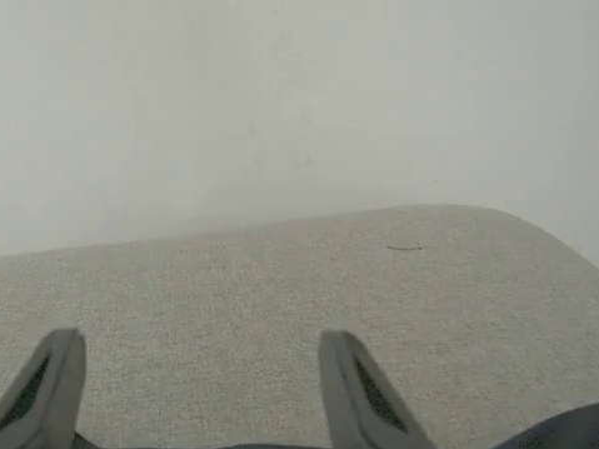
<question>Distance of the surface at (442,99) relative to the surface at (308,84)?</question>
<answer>0.118 metres</answer>
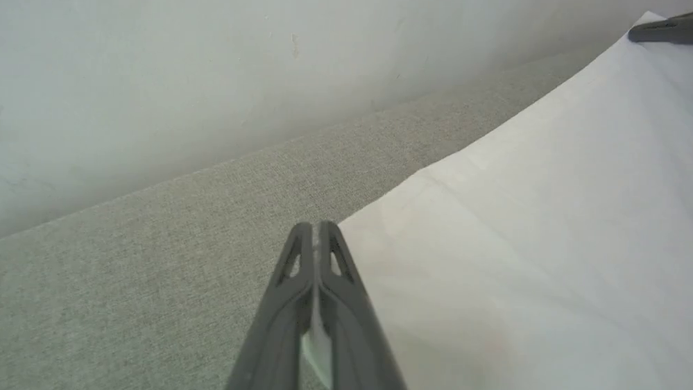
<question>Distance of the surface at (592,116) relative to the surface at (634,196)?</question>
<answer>0.060 metres</answer>
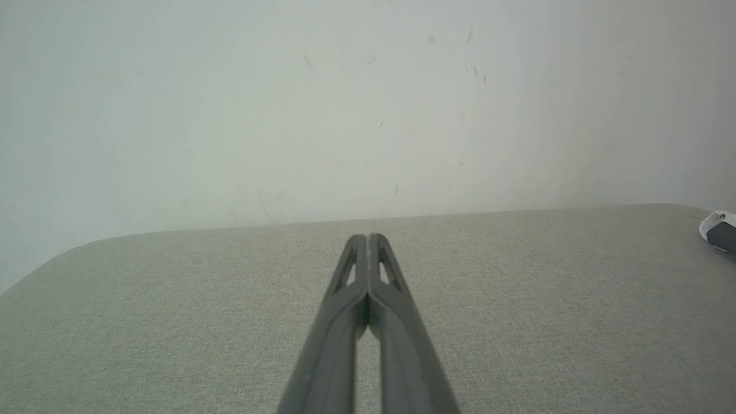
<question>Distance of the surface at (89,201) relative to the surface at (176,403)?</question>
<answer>0.553 metres</answer>
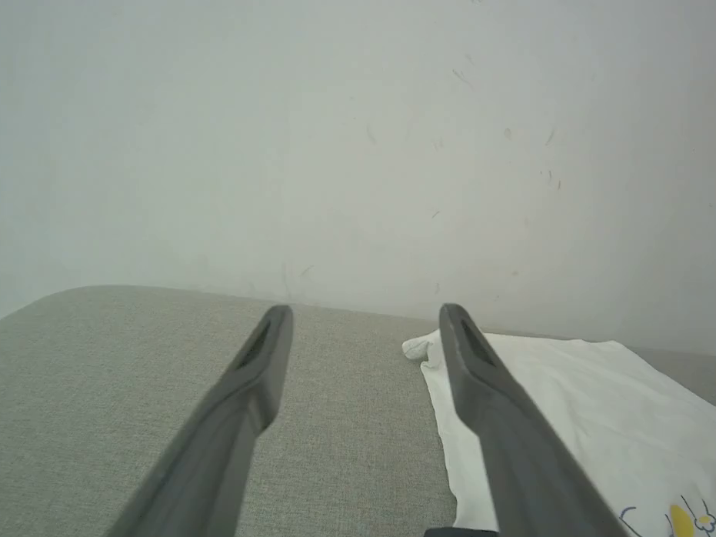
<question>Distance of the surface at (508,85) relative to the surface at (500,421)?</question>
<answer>0.559 metres</answer>
